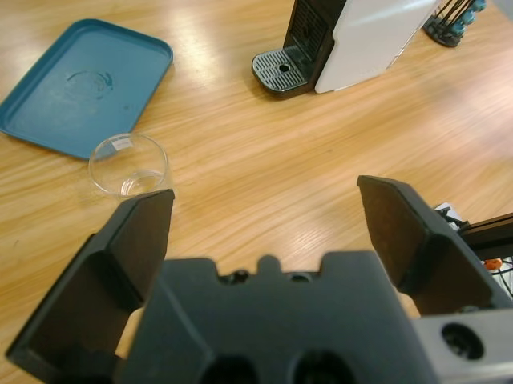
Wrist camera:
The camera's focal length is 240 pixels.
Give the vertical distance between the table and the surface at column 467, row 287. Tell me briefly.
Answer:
Its height is 26.2 cm.
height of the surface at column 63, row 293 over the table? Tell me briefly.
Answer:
Its height is 24.5 cm.
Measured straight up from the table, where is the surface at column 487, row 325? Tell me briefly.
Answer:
It's 27.5 cm up.
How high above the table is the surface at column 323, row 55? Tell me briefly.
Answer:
Its height is 7.5 cm.
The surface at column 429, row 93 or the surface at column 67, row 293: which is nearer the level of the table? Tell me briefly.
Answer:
It's the surface at column 429, row 93.
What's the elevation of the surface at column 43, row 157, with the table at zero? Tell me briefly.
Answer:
It's 0.0 cm up.
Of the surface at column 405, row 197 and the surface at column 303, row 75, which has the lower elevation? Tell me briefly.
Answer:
It's the surface at column 303, row 75.
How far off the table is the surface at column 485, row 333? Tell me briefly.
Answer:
Its height is 27.6 cm.
